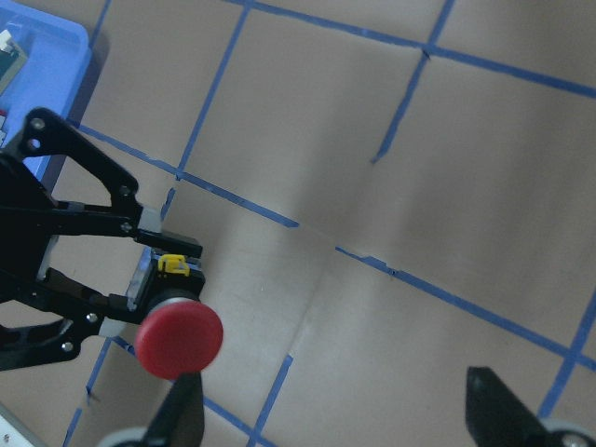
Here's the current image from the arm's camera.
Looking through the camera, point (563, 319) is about 40.6 centimeters away.
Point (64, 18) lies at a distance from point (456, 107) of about 61.6 centimeters.
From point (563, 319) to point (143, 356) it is 38.7 centimeters.
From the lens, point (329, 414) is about 47.2 centimeters away.
